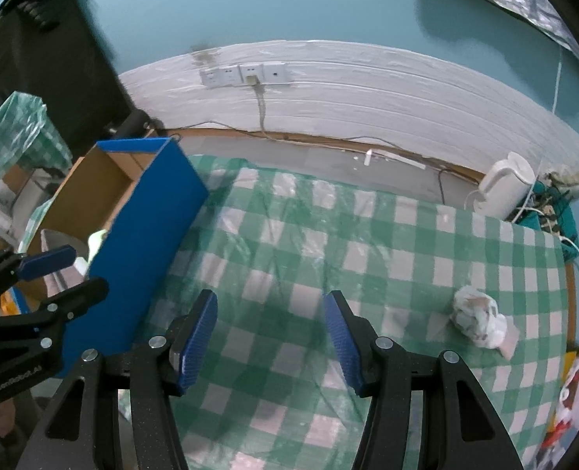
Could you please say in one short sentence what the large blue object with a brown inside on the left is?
It is an open box.
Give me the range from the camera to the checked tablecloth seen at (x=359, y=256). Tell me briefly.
About 10.8 inches from the camera.
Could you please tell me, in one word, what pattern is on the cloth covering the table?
Checked
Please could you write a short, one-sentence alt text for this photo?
Black gripper fingers with blue tips reach over a table beside an open box, with a crumpled white item on the right.
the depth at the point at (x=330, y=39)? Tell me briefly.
The camera is 20.0 inches from the point at (x=330, y=39).
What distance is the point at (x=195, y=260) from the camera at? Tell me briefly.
It's 10.8 inches away.
